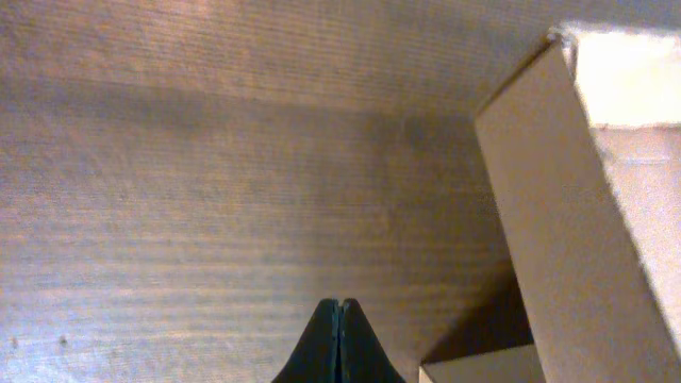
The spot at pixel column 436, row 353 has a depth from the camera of 7.1 inches.
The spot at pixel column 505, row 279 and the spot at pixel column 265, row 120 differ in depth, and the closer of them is the spot at pixel column 265, row 120.
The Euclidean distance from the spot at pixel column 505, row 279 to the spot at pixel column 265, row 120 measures 5.8 inches.
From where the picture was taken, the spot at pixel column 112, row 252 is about 5.2 inches away.
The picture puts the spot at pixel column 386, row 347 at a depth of 6.7 inches.
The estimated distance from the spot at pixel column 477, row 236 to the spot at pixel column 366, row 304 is 2.6 inches.
